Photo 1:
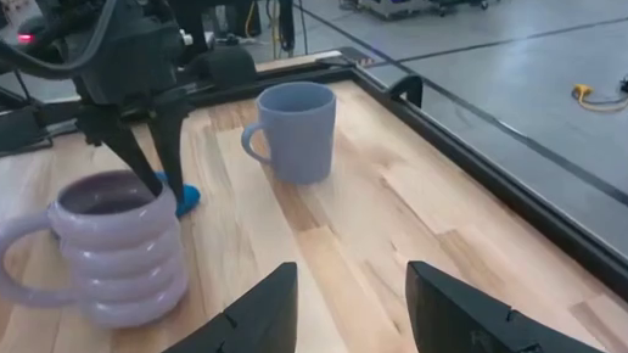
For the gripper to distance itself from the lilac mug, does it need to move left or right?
Right
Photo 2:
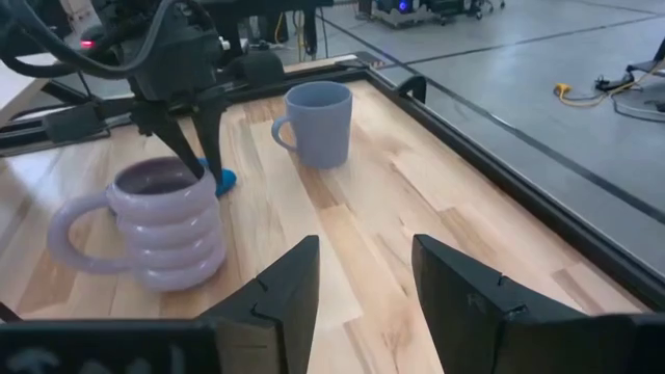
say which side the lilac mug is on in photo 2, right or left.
Left
